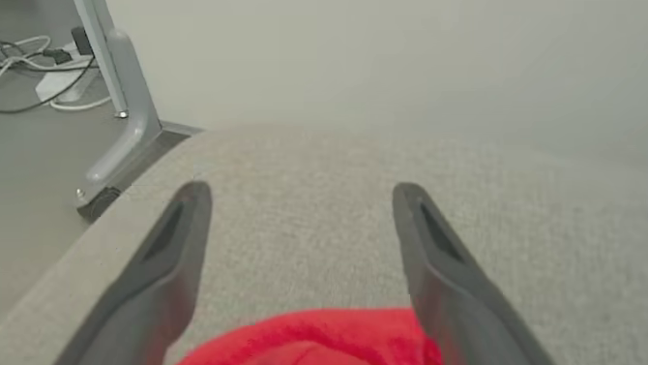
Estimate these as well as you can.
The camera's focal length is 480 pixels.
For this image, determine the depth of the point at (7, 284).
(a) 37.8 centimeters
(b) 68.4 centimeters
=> (b) 68.4 centimeters
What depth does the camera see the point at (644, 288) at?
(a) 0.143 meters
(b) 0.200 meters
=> (b) 0.200 meters
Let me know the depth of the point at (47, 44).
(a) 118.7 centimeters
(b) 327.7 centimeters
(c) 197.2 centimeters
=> (a) 118.7 centimeters
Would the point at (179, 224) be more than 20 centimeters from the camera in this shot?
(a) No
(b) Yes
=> (a) No
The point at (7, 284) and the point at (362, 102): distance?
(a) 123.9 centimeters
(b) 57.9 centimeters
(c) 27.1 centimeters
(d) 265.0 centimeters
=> (b) 57.9 centimeters
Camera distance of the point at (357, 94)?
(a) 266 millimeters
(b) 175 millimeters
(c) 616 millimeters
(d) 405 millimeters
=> (c) 616 millimeters
